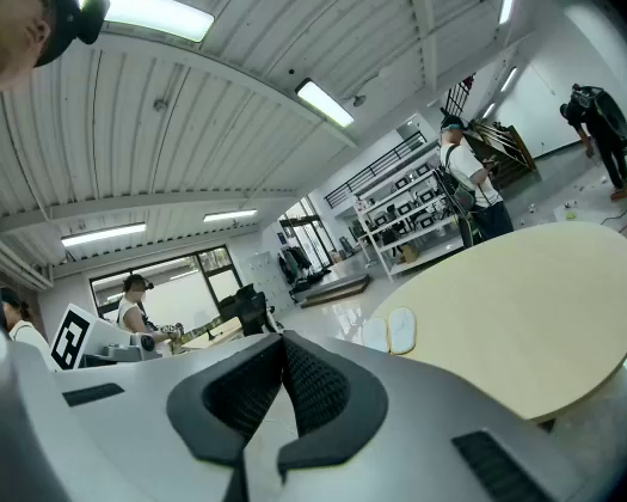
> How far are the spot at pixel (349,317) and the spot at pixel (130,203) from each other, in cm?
368.6 cm
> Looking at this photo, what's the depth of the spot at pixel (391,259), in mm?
4015 mm
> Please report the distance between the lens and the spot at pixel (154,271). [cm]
327.7 cm
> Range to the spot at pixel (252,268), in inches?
179.7 in
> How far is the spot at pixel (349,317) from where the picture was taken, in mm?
2930 mm
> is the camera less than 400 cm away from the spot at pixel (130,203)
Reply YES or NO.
YES
